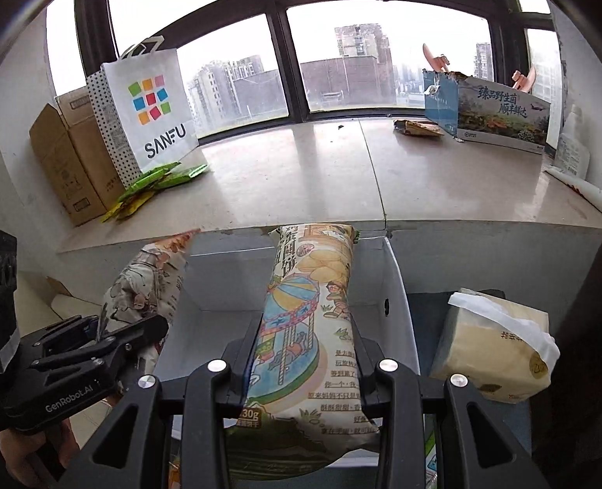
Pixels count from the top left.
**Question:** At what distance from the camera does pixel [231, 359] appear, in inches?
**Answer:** The range from the camera to pixel [231, 359] is 3.3 inches.

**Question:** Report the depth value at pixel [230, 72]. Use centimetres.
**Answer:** The camera is separated from pixel [230, 72] by 61.9 centimetres.

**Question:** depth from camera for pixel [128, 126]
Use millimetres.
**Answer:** From the viewpoint of this photo, pixel [128, 126] is 454 millimetres away.

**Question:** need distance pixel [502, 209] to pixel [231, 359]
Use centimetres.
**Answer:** distance from pixel [502, 209] to pixel [231, 359] is roughly 32.9 centimetres

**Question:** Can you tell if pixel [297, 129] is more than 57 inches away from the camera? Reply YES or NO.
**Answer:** NO

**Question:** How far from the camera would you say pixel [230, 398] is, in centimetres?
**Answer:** Pixel [230, 398] appears at a camera distance of 6.6 centimetres.

